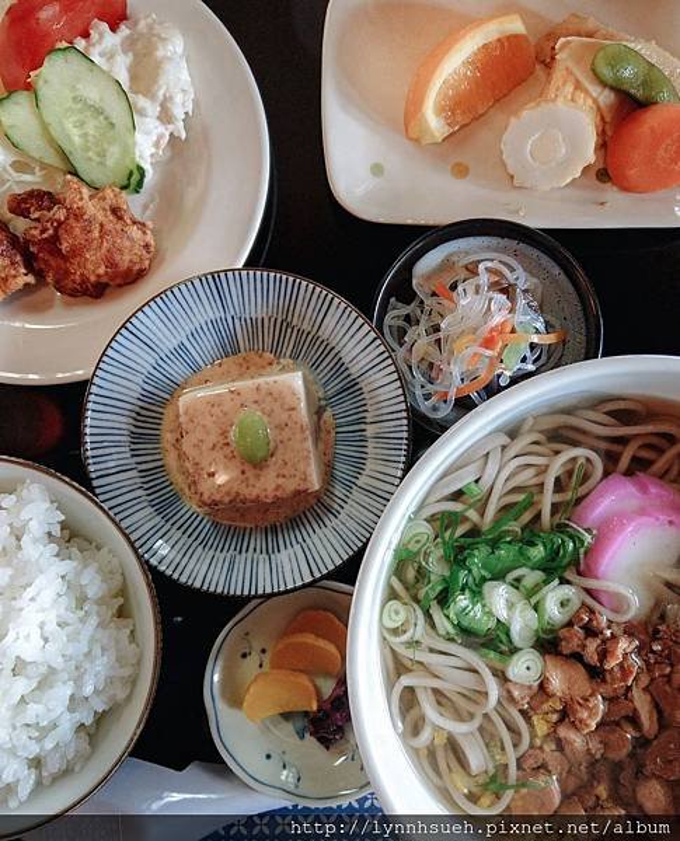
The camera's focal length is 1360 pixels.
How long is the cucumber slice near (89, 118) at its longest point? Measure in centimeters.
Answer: 6.4 centimetres.
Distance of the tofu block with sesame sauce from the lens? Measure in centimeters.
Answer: 54.6 centimetres.
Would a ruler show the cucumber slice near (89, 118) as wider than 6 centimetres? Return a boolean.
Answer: False
